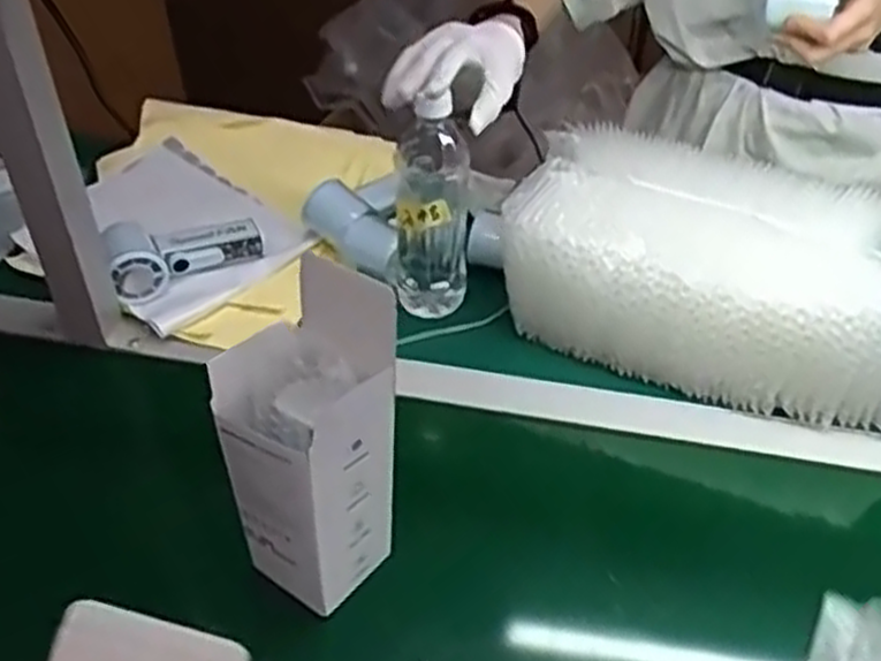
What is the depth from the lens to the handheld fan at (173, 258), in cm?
86.5
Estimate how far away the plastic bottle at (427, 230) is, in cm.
82.0
